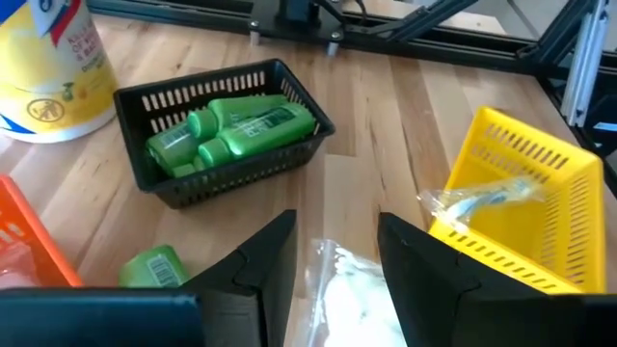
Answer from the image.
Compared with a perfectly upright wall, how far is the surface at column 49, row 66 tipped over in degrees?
2 deg.
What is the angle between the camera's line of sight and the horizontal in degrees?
52 deg.
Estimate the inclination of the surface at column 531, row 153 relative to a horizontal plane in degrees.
79 deg.
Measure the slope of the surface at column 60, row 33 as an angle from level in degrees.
90 deg.
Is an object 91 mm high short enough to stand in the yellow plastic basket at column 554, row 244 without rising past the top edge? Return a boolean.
False
